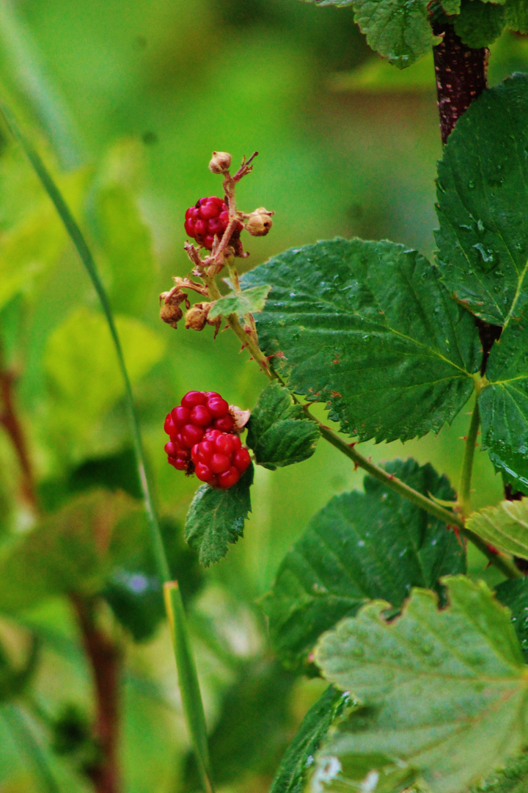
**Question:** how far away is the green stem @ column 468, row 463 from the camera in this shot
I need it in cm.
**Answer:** 24.4 centimetres

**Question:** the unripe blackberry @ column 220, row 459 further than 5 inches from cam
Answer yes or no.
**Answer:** Yes

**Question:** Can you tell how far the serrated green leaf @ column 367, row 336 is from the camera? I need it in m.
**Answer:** 0.238 metres

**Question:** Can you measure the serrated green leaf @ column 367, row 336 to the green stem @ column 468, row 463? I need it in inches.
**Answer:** 1.3 inches

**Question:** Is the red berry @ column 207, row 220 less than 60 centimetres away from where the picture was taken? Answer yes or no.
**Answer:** Yes

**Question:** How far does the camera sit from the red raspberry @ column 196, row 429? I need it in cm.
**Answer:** 22.8 centimetres

